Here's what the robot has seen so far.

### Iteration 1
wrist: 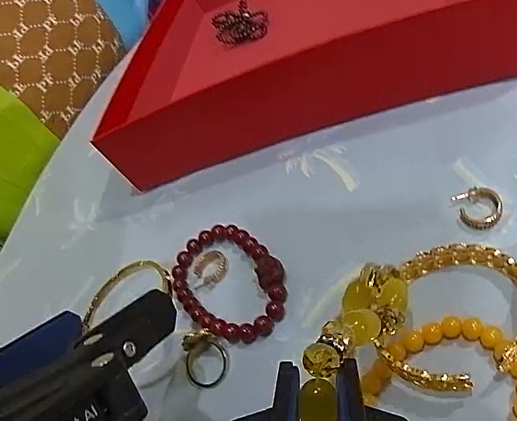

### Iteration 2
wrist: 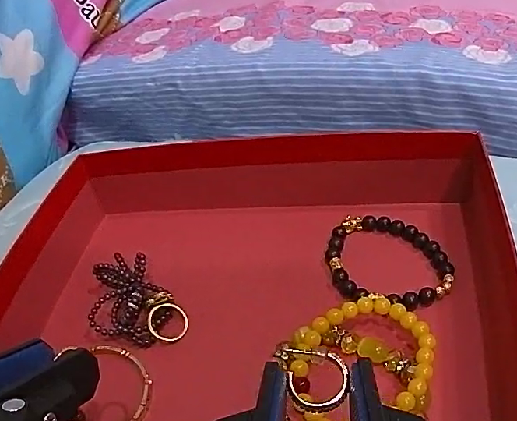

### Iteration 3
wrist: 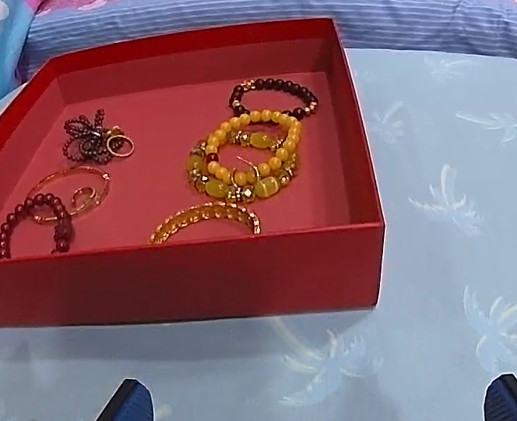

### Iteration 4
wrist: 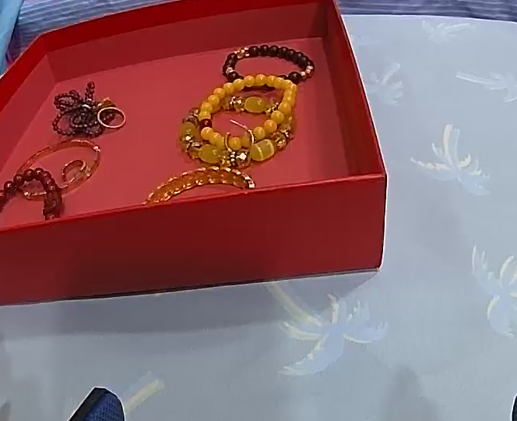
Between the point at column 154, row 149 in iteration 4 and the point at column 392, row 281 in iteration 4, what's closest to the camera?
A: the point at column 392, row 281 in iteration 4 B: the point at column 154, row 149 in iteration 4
A
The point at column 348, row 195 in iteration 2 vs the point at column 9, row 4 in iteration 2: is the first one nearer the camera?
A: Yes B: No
A
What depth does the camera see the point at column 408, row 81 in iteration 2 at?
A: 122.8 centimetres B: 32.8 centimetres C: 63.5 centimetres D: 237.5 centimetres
B
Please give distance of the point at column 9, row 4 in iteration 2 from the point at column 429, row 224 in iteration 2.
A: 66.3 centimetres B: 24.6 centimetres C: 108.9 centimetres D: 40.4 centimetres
D
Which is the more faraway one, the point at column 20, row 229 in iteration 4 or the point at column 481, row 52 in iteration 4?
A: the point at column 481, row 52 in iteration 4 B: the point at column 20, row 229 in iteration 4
A
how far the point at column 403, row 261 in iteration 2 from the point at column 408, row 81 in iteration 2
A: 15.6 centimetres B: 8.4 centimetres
A
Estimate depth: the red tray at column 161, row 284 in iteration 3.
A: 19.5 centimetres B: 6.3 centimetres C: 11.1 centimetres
A
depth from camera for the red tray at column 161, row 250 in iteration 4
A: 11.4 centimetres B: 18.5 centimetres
B
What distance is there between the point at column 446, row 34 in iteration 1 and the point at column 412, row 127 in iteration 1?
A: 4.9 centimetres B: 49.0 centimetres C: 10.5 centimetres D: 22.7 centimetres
A
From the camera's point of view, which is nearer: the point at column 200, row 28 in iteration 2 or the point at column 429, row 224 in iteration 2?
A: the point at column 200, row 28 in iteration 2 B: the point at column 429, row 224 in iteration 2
B
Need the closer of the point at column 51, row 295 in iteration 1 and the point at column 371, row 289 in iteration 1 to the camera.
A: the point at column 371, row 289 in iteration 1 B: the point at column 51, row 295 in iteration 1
A
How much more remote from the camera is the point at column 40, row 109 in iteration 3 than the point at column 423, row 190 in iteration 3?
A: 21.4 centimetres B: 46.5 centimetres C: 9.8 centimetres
C
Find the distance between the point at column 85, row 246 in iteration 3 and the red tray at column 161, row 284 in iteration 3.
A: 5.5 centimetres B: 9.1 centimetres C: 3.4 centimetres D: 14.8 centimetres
B
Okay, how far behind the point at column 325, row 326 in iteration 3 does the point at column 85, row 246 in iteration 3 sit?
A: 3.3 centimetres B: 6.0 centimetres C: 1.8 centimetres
B
